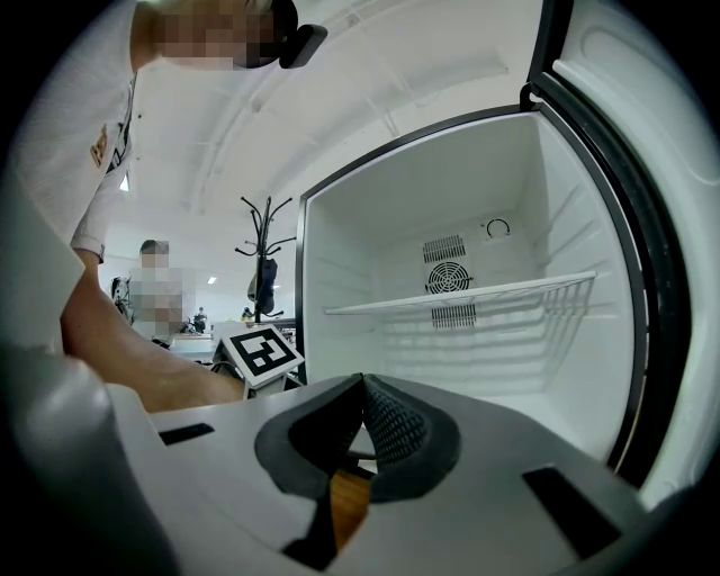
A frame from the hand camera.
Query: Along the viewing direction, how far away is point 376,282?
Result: 0.468 m from the camera.
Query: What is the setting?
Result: It is a bright indoor room with a white ceiling.
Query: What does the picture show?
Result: A gripper is in front of an open, empty fridge with a wire shelf, while a person in a white shirt stands to the left and another is in the background.
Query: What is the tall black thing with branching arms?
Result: A coat rack.
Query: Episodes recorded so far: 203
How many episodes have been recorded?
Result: 203 episodes have been recorded so far.
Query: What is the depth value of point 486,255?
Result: 0.322 m or so.
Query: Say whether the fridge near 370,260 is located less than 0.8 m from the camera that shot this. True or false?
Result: true
